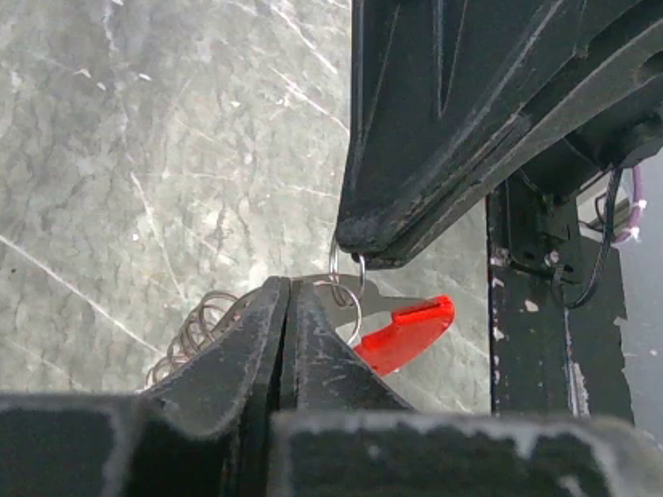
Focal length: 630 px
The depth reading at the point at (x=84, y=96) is 415 mm.
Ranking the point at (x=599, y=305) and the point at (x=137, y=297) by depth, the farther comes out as the point at (x=599, y=305).
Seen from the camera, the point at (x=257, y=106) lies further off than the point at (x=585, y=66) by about 327 mm.
